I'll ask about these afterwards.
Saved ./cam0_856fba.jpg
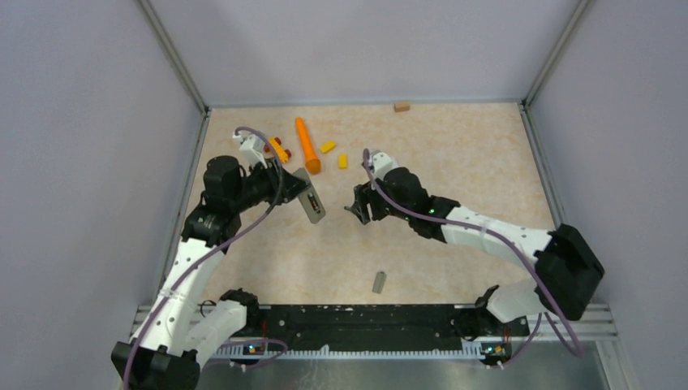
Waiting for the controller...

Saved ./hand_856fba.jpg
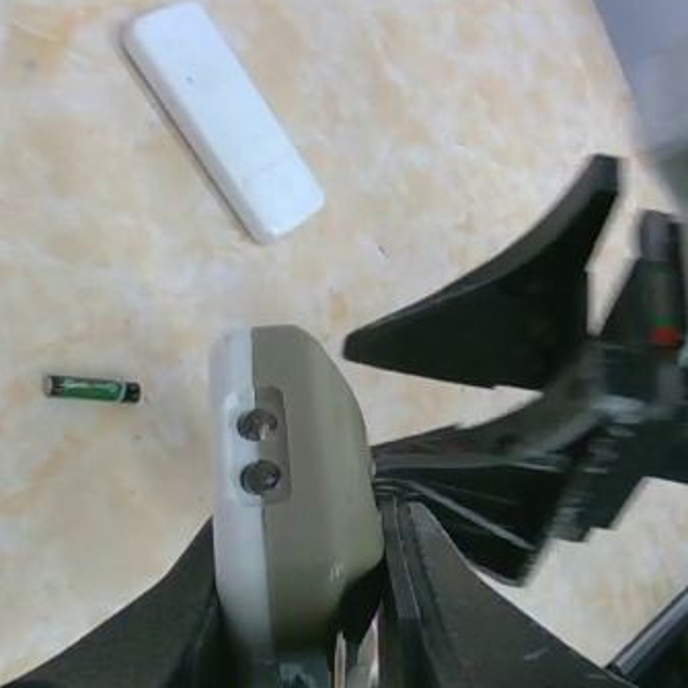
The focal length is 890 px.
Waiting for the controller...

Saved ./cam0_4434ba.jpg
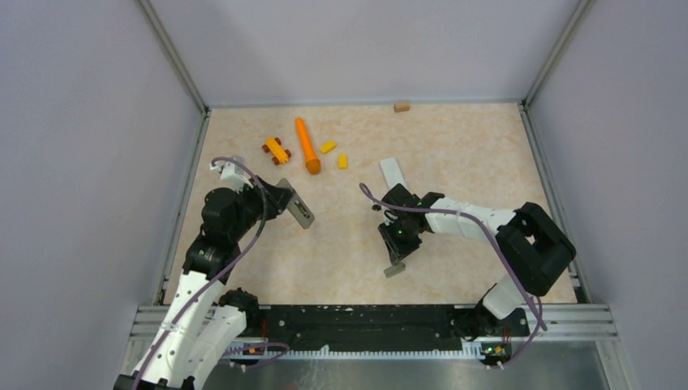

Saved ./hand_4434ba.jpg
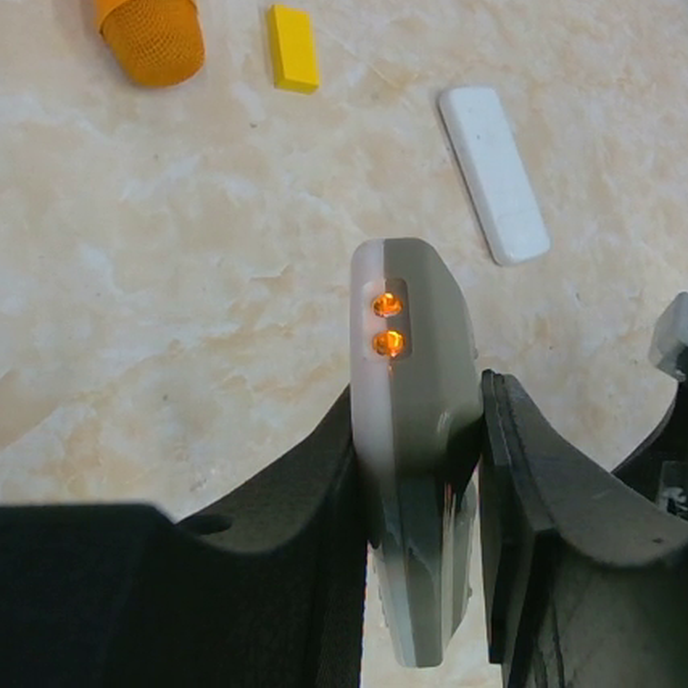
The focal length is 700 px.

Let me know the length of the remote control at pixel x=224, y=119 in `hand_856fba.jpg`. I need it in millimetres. Approximately 133 mm.
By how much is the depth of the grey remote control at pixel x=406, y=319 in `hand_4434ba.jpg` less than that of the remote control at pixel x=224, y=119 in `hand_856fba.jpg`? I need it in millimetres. 356 mm.
